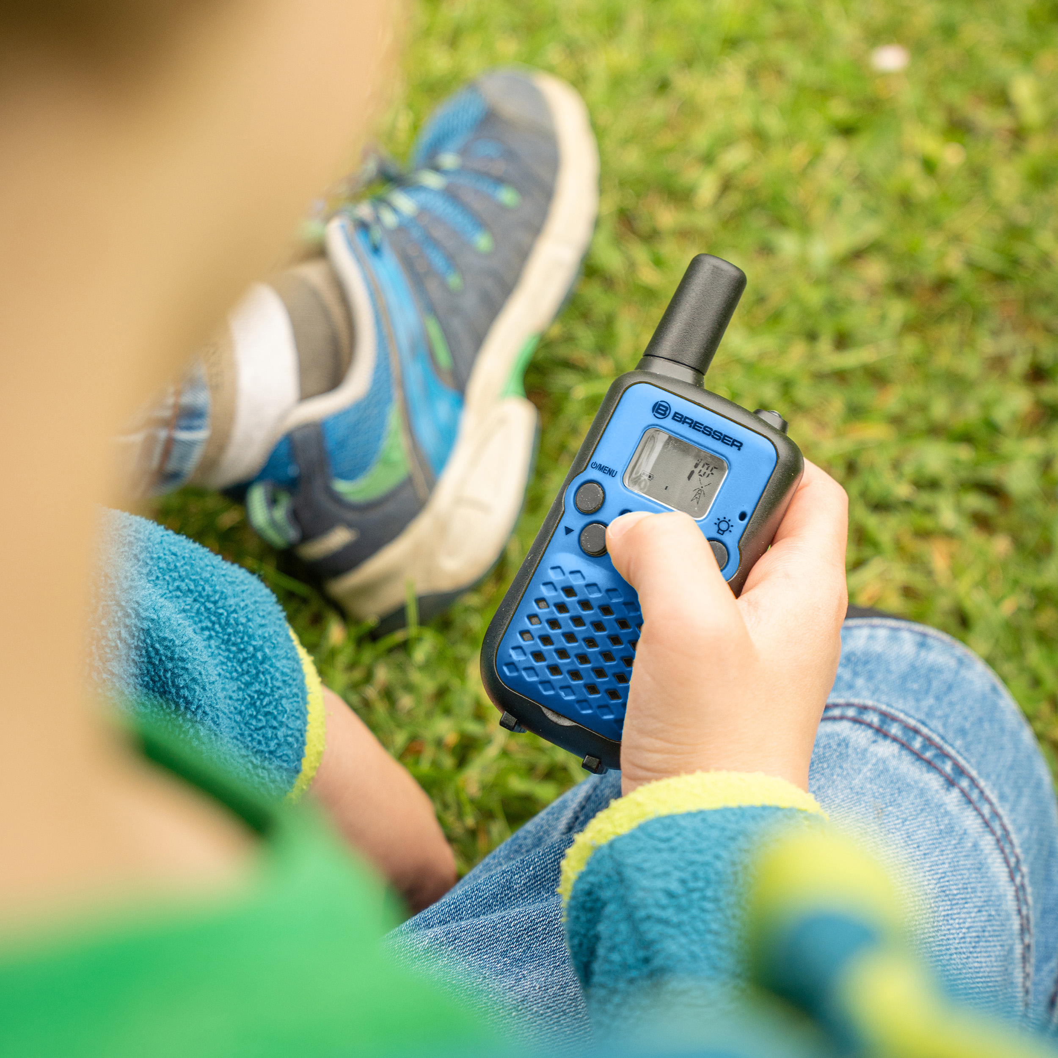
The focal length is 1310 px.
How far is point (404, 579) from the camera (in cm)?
47.8
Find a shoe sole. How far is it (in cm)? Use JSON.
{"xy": [490, 413], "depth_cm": 50.1}
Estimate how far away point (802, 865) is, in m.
0.234
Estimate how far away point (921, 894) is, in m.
0.351
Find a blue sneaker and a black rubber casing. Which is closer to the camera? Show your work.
Blue sneaker: at (436, 354), depth ≈ 49.4 cm
Black rubber casing: at (555, 516), depth ≈ 35.1 cm
Comparison: 35.1 < 49.4
Answer: black rubber casing
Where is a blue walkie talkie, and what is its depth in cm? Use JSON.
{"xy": [613, 478], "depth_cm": 35.1}
